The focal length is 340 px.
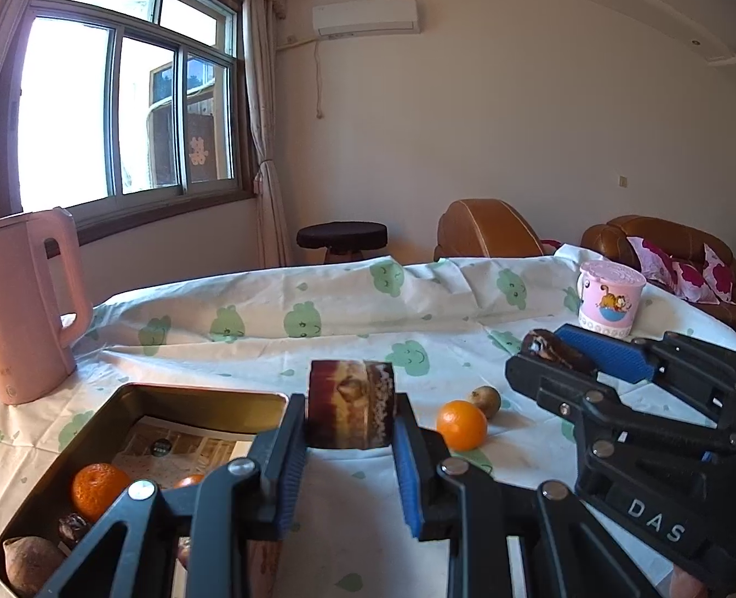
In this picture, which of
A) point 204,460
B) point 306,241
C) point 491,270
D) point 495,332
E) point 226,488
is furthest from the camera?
point 306,241

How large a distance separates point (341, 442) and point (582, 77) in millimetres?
3069

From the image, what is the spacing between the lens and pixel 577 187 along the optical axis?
2.17 m

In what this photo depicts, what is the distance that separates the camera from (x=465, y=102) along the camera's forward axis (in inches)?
82.47

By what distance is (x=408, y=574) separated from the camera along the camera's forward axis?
0.13 meters

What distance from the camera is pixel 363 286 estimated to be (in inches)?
16.55

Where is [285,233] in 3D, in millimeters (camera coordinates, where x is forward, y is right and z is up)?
(2355, -596, 482)

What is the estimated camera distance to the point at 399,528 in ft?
0.52

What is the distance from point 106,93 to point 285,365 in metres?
1.54

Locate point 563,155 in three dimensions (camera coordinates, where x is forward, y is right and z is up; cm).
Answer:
(210.3, 151.3, 111.8)

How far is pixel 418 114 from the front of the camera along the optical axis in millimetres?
2184

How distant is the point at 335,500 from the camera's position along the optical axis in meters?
0.18

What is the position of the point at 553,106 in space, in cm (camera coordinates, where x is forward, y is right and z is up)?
(197.9, 143.8, 149.2)

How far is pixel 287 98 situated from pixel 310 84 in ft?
0.69

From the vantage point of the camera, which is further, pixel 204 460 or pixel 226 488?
pixel 204 460

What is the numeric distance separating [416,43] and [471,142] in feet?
2.92

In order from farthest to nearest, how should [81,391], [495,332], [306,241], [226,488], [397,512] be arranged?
[306,241] > [495,332] > [81,391] > [397,512] > [226,488]

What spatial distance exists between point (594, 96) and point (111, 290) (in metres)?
3.37

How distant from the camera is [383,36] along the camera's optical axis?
6.496ft

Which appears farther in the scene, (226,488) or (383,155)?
(383,155)

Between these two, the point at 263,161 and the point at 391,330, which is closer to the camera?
the point at 391,330

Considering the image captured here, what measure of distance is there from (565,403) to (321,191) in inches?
100.43

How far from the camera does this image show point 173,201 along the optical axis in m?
1.44
